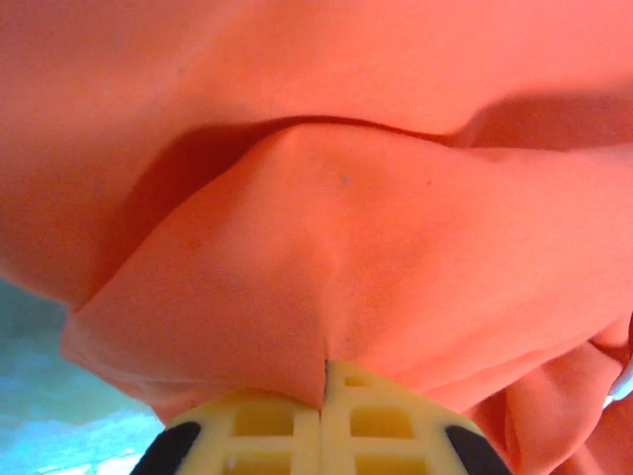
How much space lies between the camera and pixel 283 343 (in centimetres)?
7.9

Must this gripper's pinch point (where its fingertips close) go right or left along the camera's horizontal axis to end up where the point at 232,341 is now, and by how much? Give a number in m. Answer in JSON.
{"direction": "left", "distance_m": 0.018}

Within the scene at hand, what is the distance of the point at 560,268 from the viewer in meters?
0.10

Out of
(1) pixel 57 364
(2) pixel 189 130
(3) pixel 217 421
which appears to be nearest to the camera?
(3) pixel 217 421

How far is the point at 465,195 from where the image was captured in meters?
0.09

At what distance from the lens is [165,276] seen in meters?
0.08

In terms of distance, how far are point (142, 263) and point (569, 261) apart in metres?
0.11

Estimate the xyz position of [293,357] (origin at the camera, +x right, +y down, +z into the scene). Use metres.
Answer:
(-0.005, 0.024, 0.078)

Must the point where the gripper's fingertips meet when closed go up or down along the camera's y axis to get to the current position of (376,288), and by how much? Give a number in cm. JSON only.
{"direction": "up", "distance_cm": 1.8}

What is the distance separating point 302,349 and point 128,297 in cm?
3.9

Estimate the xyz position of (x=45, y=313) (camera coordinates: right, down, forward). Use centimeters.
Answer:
(-7.6, 2.1, 10.8)

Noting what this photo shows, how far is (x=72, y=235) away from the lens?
87 mm

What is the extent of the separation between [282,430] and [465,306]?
0.180 feet

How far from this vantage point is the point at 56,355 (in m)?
0.11

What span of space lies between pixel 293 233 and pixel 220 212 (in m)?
0.02

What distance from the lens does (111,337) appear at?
0.274ft

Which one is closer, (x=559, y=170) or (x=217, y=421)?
(x=217, y=421)

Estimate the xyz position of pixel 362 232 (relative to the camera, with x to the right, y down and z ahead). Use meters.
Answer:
(0.011, -0.001, 0.091)

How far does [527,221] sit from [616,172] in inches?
1.21

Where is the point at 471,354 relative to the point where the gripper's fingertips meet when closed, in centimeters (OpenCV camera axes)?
(4.3, 0.3, 1.4)

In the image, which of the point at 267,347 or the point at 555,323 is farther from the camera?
the point at 555,323

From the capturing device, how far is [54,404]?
109mm

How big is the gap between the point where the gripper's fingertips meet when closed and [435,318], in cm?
3.0

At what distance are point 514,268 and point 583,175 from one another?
31 mm

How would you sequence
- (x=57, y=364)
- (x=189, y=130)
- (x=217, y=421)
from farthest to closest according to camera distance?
(x=57, y=364) → (x=189, y=130) → (x=217, y=421)

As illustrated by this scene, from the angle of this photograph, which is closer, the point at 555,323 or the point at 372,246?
the point at 372,246

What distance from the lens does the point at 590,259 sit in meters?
0.10
